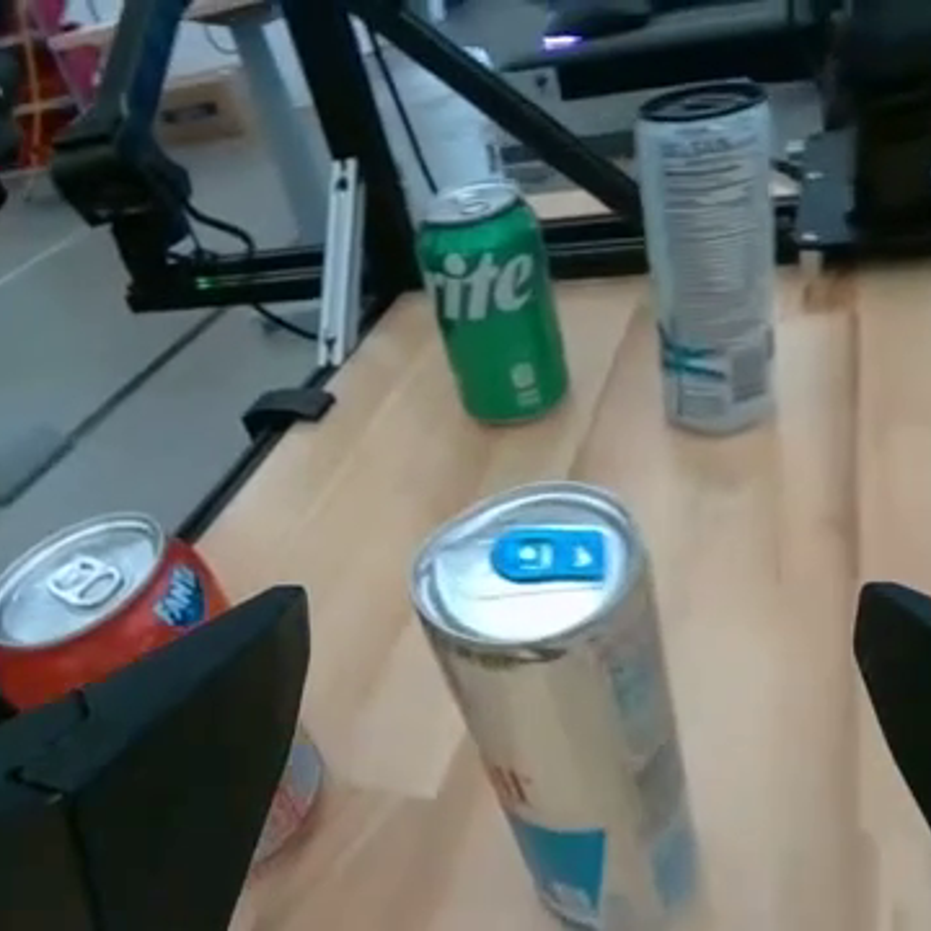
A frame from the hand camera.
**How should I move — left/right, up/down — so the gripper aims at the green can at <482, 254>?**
Left 1.1 inches and up 0.4 inches.

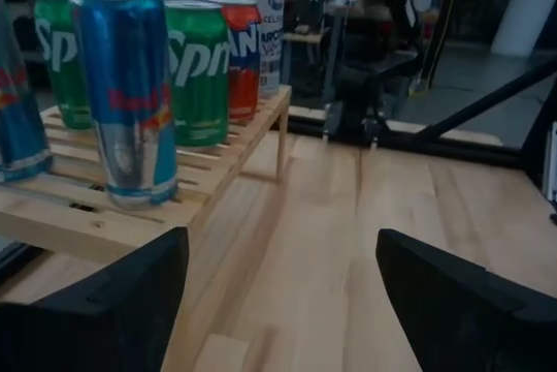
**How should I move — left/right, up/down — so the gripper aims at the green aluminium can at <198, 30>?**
Left 2.3 inches and up 3.3 inches.

